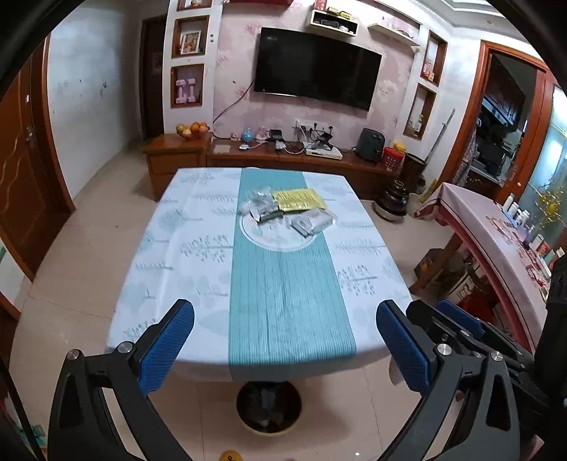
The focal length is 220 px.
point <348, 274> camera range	18.8 inches
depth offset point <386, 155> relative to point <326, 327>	54.8 inches
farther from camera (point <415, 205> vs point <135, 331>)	Point <415, 205>
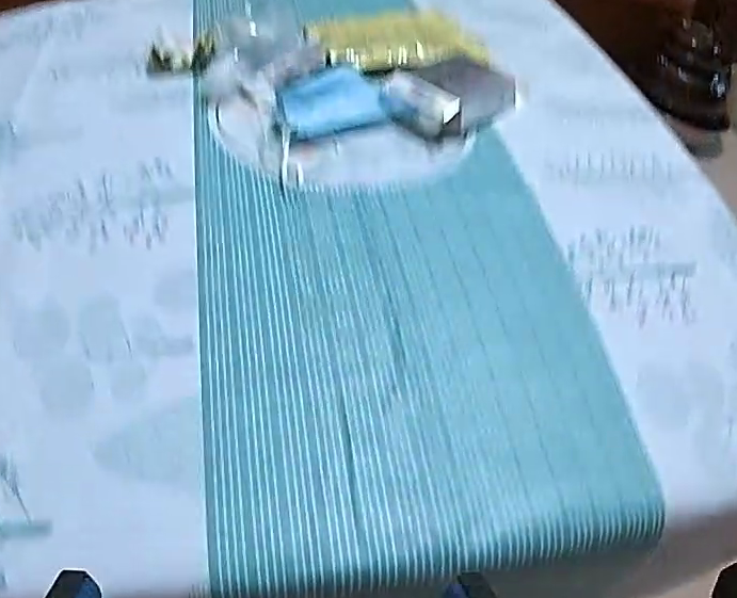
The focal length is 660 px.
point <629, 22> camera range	69.3 inches
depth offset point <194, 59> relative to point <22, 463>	9.5 inches
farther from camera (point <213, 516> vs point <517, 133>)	Point <517, 133>
